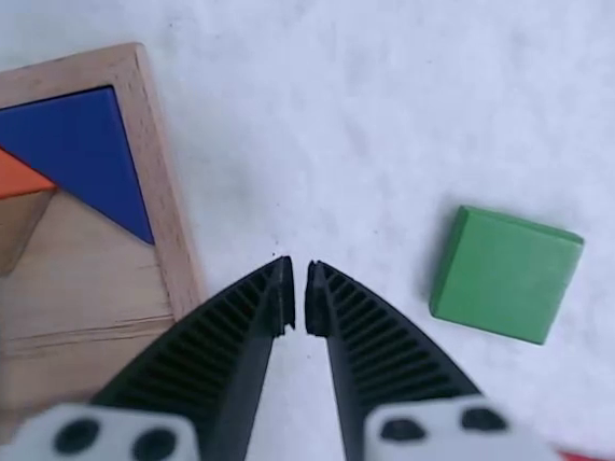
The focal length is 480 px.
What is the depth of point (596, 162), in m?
0.144
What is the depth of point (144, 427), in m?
0.070
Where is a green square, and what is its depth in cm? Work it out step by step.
Pixel: (507, 277)
Opposite edges: (489, 331), (520, 218)
Size in pixels = sqrt((520 - 489)^2 + (331 - 218)^2) = 117 px
Real size ≈ 3.6 cm
Depth = focal length * real size / size in pixels = 480 * 3.6 / 117 = 14.8 cm
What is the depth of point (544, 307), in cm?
14.6
